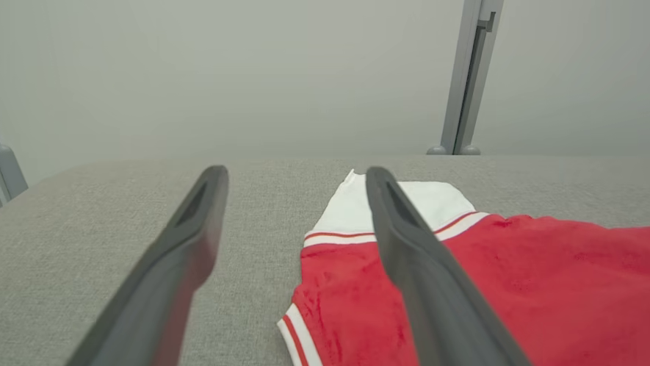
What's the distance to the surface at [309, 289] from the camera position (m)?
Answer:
0.257 meters
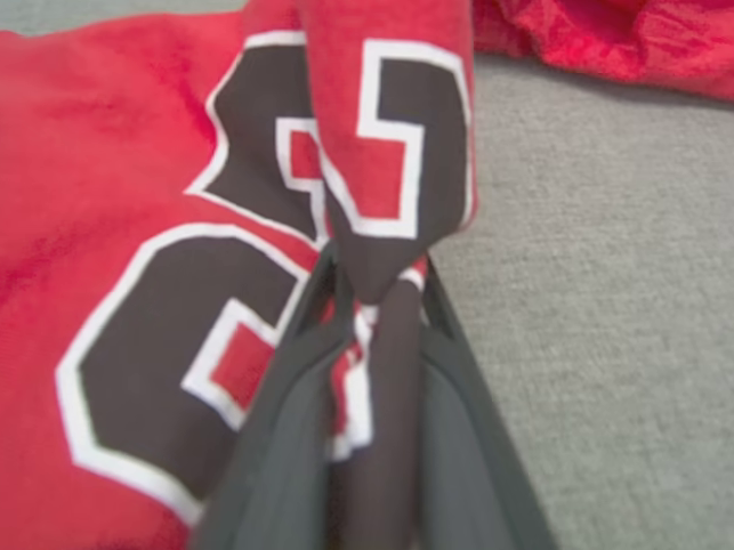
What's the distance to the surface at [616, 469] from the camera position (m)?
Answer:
0.120 meters
